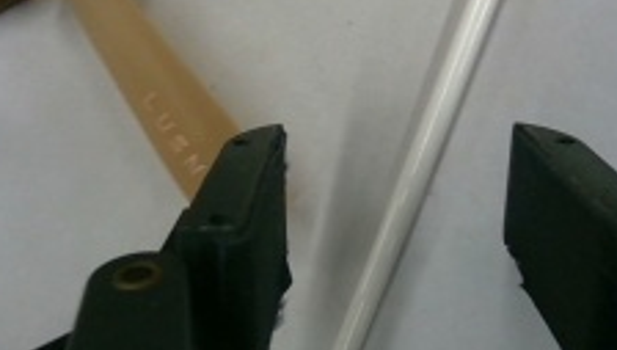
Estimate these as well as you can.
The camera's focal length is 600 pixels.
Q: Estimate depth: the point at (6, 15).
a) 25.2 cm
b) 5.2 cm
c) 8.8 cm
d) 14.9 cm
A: d)
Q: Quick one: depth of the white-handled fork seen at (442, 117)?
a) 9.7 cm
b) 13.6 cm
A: b)
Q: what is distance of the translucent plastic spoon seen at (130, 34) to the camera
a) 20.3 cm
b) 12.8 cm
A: b)
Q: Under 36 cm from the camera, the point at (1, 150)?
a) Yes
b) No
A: a)
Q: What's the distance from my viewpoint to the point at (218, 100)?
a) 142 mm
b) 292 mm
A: a)
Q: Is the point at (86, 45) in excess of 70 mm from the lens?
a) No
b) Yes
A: b)
